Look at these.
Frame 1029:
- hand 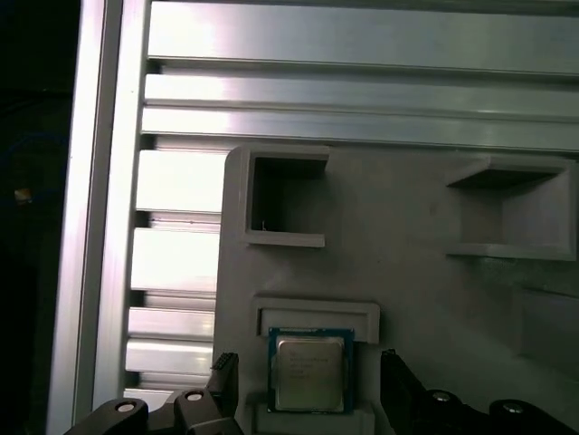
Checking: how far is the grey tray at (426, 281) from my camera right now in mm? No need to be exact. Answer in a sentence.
It's 170 mm away.
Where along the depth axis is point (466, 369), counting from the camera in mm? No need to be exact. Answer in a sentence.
The camera is 168 mm from point (466, 369).
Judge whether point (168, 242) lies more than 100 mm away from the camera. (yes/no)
Yes
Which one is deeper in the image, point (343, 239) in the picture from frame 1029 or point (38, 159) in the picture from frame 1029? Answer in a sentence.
My answer is point (38, 159) in the picture from frame 1029.
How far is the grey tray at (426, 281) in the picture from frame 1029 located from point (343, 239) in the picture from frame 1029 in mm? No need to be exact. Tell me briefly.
Just about 44 mm.
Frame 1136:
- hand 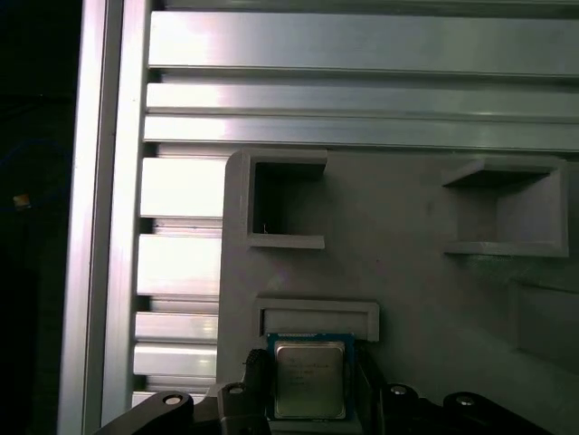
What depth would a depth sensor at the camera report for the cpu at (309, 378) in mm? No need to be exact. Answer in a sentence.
The cpu at (309, 378) sits about 145 mm away.
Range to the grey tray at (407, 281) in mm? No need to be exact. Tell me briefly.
175 mm, roughly.
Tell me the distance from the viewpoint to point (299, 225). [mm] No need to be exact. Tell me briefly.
Approximately 178 mm.
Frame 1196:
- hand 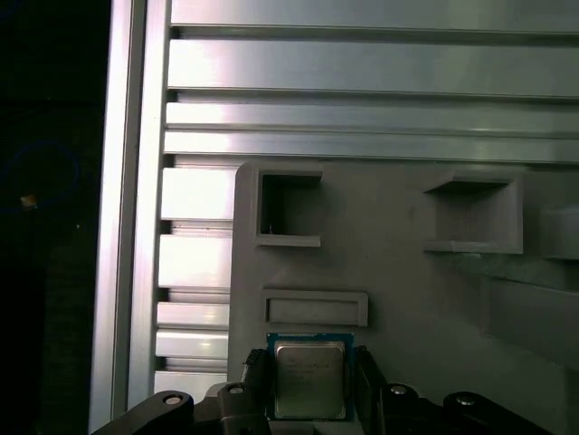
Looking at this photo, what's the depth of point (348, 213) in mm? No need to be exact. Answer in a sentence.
The camera is 206 mm from point (348, 213).
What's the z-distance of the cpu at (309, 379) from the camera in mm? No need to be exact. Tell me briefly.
Close to 145 mm.
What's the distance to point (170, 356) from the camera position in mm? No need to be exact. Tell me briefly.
Roughly 210 mm.
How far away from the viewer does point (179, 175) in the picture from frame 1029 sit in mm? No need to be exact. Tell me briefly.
Roughly 183 mm from the viewpoint.
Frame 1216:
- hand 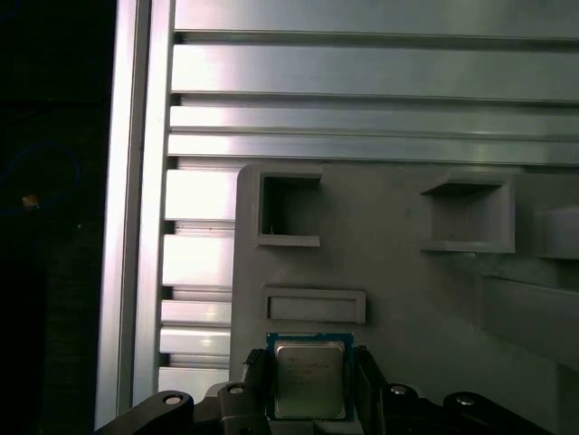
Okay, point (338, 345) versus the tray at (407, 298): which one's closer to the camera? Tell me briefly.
point (338, 345)
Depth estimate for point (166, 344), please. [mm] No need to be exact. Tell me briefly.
Estimated at 216 mm.
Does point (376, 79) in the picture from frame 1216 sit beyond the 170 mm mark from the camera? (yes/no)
Yes
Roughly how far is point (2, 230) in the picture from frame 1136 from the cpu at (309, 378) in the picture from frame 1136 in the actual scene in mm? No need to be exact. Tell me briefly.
Best guess: 1244 mm.
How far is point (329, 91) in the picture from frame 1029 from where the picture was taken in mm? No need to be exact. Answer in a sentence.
Point (329, 91) in the picture from frame 1029 sits about 185 mm away.
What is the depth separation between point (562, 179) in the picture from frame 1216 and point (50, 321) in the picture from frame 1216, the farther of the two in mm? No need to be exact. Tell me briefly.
848 mm farther.
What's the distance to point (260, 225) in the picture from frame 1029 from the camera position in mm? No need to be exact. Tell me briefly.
About 154 mm from the camera.
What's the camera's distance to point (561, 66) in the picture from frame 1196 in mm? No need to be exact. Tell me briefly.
216 mm.
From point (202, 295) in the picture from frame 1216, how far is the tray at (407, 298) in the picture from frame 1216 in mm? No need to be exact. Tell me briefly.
Somewhere around 122 mm.
